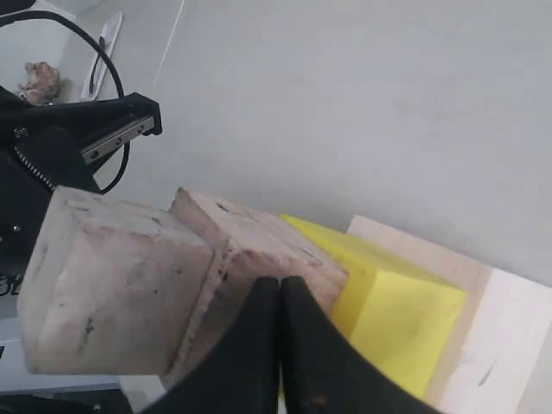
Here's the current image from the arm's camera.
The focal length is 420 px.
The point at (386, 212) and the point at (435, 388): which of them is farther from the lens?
the point at (386, 212)
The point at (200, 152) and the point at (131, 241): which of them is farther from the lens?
the point at (200, 152)
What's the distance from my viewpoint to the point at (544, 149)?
24.2 cm
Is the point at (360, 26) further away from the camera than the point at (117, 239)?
yes
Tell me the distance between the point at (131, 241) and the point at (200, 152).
45.8 cm
